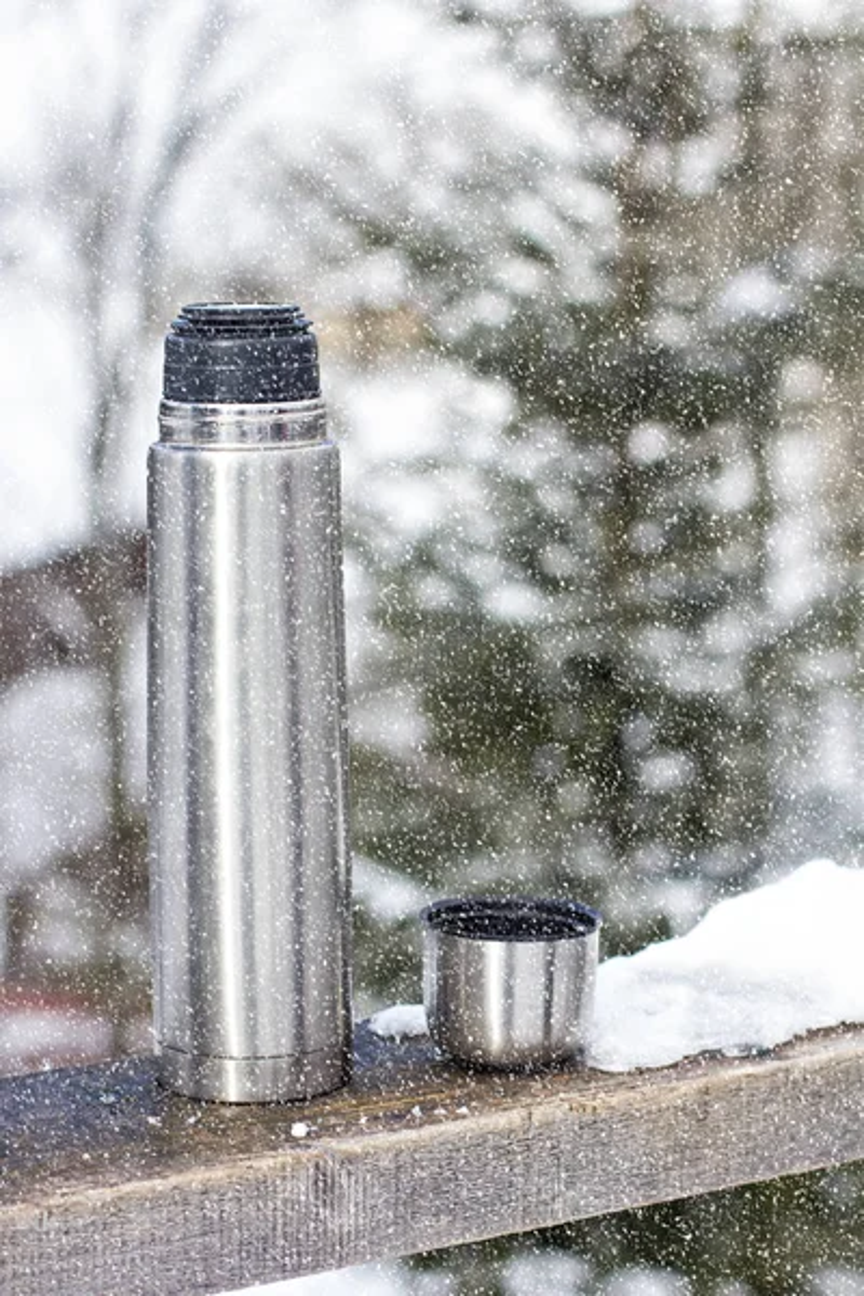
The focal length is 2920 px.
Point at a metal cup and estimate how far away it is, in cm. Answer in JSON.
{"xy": [510, 979], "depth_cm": 107.3}
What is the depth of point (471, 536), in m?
1.306
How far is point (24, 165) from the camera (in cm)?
117.4
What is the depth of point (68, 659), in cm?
121.3
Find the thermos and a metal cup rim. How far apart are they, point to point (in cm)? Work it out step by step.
Thermos: pixel (247, 711), depth ≈ 102.9 cm
Metal cup rim: pixel (510, 919), depth ≈ 112.1 cm
Offset across the image ≈ 12.6 cm
Depth offset = 112.1 - 102.9 = 9.2 cm
Straight-line distance = sqrt(offset across the image^2 + depth offset^2) = sqrt(12.6^2 + 9.2^2) = 15.6 cm
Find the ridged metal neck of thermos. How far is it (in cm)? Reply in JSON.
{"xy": [243, 424], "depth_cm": 101.6}
